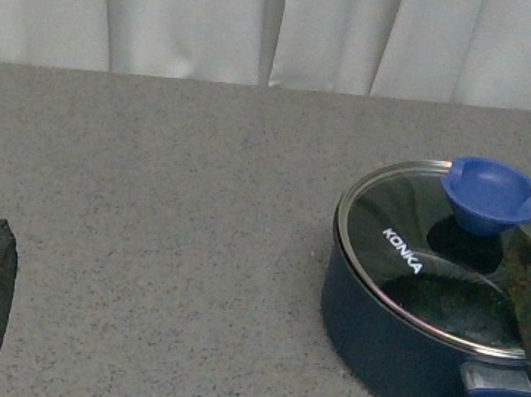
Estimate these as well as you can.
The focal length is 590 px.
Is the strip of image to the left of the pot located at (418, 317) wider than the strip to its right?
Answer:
Yes
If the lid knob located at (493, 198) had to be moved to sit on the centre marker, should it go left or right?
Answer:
Left
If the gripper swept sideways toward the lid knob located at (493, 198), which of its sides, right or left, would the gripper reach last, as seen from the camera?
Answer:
Right
